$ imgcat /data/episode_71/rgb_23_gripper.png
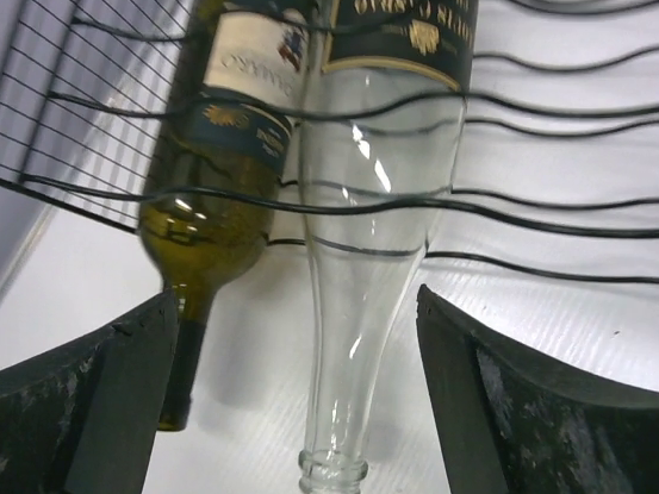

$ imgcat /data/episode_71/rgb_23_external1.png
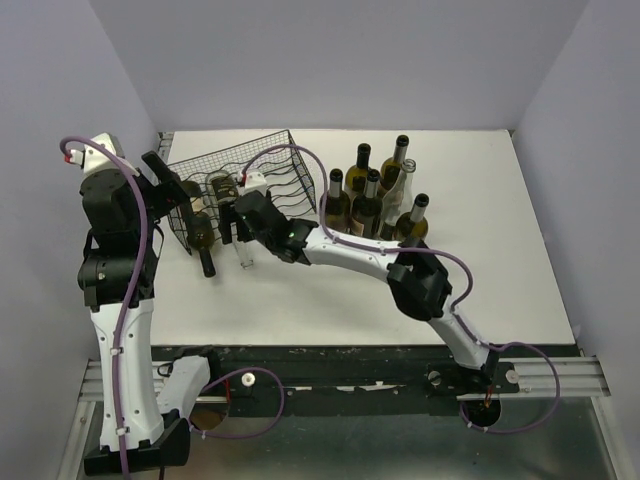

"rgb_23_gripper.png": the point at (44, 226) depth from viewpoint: 37.5 cm
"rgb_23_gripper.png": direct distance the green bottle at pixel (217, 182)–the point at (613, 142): 21.2 cm
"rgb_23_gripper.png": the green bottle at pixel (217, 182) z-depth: 23.9 cm
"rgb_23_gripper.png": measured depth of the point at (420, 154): 22.0 cm
